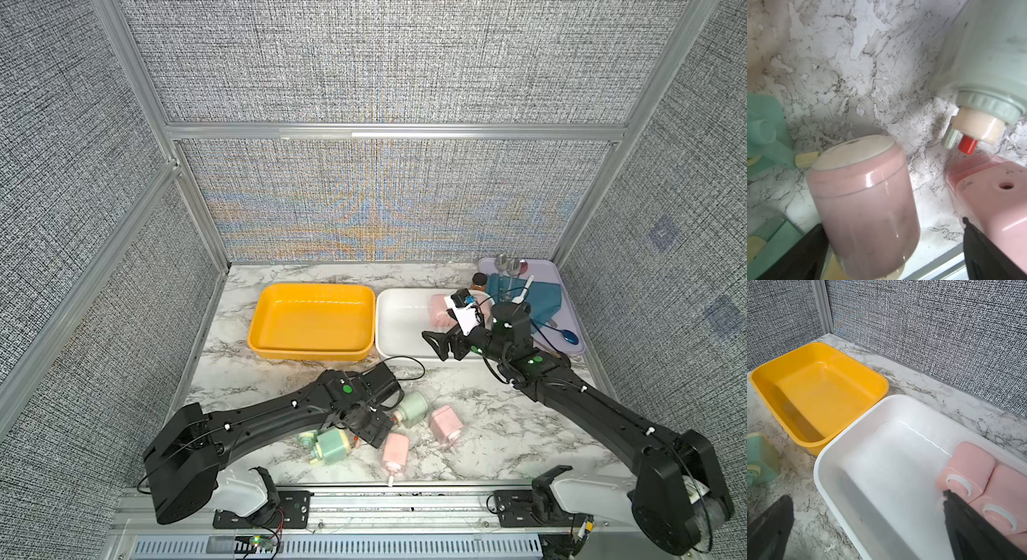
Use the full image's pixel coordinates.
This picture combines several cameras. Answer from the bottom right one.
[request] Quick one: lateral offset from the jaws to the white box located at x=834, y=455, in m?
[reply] Left: 0.066 m.
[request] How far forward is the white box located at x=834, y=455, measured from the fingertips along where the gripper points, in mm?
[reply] 173 mm.
